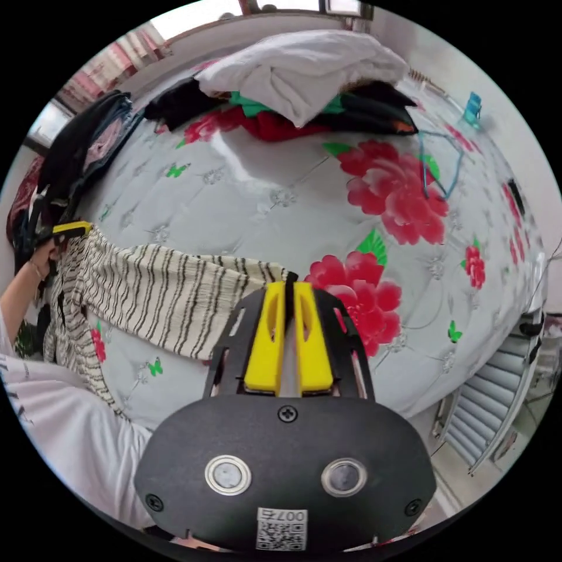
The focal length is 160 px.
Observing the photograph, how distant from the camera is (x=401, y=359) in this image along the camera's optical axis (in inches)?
5.64

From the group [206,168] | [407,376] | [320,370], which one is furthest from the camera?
[206,168]

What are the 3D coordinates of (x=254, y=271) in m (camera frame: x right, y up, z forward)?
(-0.025, 0.015, 0.163)

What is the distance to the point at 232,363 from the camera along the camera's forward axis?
6.6cm

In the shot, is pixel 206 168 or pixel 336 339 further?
pixel 206 168

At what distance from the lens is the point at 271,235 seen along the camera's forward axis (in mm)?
168

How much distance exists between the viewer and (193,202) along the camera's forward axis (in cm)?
18.0

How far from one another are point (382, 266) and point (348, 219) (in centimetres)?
6.3

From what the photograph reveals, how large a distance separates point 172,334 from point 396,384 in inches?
10.59

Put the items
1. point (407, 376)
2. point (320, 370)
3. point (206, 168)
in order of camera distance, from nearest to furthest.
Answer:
1. point (320, 370)
2. point (407, 376)
3. point (206, 168)

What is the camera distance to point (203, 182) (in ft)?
0.595

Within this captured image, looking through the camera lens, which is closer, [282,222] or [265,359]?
[265,359]

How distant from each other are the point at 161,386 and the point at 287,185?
1.004 feet

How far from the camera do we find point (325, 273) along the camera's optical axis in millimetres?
160

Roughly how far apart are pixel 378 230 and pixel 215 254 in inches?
7.31

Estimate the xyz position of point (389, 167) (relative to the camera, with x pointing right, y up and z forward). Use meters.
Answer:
(0.154, 0.166, 0.162)

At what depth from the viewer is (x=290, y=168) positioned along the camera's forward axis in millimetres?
173

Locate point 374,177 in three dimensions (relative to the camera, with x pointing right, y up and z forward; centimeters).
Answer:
(12.3, 14.1, 16.3)

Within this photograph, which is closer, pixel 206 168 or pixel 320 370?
pixel 320 370

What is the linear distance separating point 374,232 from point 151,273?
0.272 m

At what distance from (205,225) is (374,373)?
25.5cm

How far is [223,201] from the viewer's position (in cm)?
17.6

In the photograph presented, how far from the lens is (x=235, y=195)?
0.576ft
